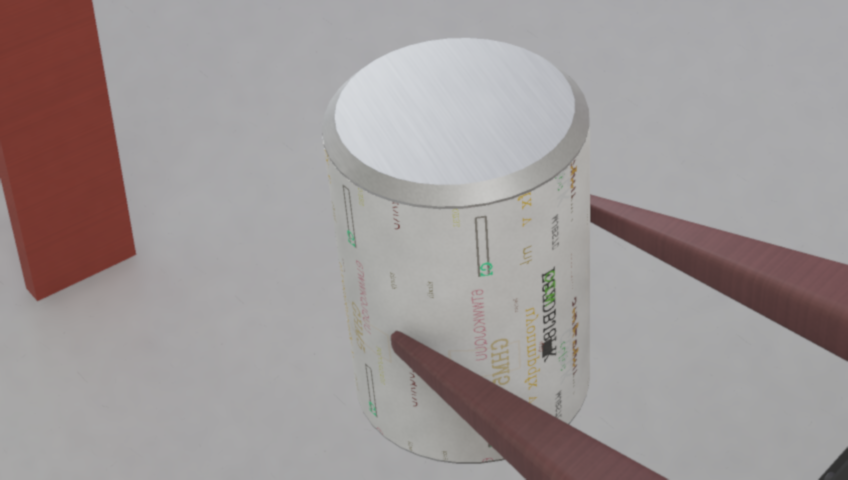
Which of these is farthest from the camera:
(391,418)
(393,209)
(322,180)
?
(322,180)

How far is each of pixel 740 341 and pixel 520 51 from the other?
183.9 cm

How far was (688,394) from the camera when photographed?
220.2cm

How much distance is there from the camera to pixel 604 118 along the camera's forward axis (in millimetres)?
2650

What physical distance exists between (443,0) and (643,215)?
7.996 ft

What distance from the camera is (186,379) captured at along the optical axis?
2.240 metres

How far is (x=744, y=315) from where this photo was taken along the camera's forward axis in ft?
7.581

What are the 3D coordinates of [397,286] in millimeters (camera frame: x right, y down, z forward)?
(-7, 13, 470)

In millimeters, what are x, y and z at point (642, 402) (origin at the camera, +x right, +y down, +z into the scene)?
(280, 209, 2193)

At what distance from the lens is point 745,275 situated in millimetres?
483

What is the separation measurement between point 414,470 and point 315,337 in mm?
273

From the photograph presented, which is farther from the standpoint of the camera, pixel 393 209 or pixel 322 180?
pixel 322 180

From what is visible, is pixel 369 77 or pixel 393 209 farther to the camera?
pixel 369 77

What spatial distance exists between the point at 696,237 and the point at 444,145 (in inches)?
3.42

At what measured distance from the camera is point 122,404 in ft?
7.244

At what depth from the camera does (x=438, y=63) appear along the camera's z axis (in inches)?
19.10

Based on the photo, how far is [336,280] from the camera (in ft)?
7.808

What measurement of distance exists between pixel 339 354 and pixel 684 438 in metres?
0.467

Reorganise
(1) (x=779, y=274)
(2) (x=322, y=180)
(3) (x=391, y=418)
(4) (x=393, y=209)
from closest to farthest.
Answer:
(4) (x=393, y=209) → (1) (x=779, y=274) → (3) (x=391, y=418) → (2) (x=322, y=180)

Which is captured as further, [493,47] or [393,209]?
[493,47]

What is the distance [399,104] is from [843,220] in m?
2.075

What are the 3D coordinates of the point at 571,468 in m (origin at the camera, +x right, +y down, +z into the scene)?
(0.037, 0.058, 0.432)

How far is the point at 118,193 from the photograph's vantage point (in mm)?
2341
